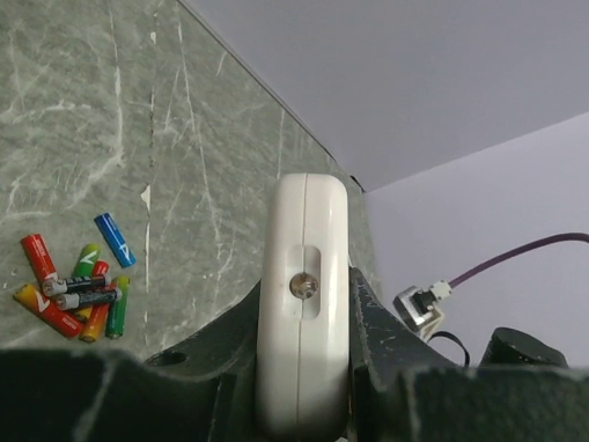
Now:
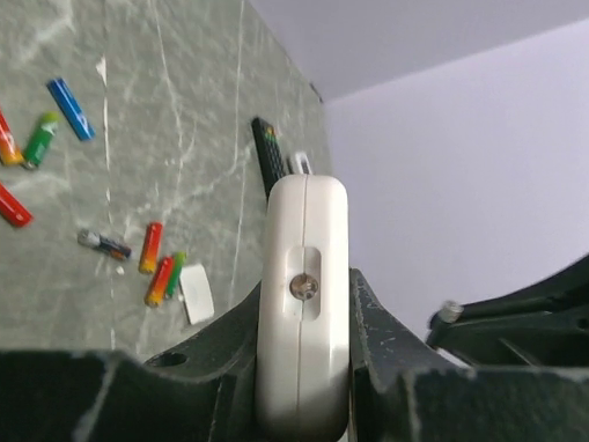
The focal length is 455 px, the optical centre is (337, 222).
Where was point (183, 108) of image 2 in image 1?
[222, 220]
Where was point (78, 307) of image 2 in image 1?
hidden
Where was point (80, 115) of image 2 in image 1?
[122, 244]
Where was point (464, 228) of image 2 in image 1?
[516, 317]
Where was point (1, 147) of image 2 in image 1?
[46, 286]
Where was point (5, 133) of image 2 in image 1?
[49, 273]
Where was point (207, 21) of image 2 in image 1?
[248, 135]
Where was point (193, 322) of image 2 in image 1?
hidden
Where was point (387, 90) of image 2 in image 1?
[427, 178]
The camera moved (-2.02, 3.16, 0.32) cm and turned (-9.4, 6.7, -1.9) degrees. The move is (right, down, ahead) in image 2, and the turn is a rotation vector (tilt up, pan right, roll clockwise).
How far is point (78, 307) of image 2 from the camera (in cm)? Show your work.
Match in image 1: hidden, so can't triangulate
Estimated depth ≈ 28.4 cm
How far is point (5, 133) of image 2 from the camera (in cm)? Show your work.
Match in image 1: (49, 273)
Lens distortion: small
Without the rotation = (49, 273) rotated by (9.4, -6.7, 1.9) degrees = (-31, 188)
Parallax in y = 188 − 133 = 55 px
Pixels from centre = 188 − 222 = -34 px
Depth = (focal length × move down − pixels from centre × move ahead) / parallax = (455 × 3.16 − (-34) × 0.32) / 55 = (1437.8 − (-10.88)) / 55 = 1448.68 / 55 = 26.3 cm
